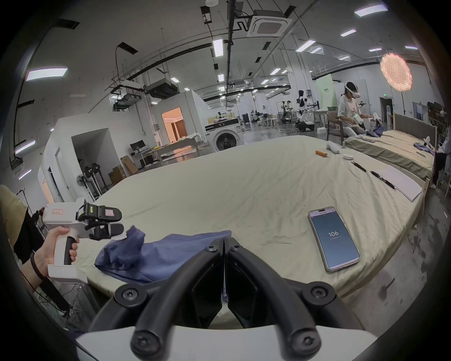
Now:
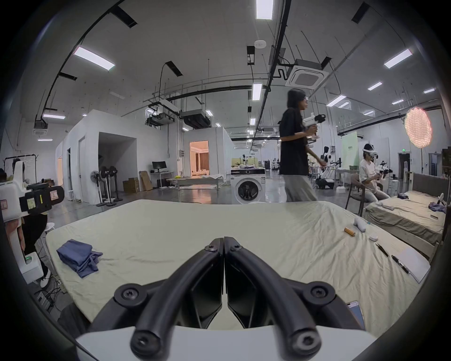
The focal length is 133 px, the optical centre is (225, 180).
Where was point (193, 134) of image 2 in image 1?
[163, 104]
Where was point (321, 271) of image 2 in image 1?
[289, 184]
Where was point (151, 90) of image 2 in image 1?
[110, 76]
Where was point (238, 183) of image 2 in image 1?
[215, 137]
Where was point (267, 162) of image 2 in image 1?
[245, 115]
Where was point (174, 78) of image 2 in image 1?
[130, 57]
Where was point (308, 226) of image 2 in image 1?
[278, 153]
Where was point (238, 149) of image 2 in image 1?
[213, 109]
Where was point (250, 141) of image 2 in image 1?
[224, 98]
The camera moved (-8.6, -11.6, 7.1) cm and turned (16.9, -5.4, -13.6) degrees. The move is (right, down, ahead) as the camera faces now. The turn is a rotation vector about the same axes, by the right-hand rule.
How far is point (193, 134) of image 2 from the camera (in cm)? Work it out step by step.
In image 1: (163, 104)
Lens distortion: too large to triangulate
Estimated depth: about 719.5 cm
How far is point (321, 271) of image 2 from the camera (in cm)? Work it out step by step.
In image 1: (289, 184)
Lens distortion: too large to triangulate
Estimated depth: about 29.1 cm
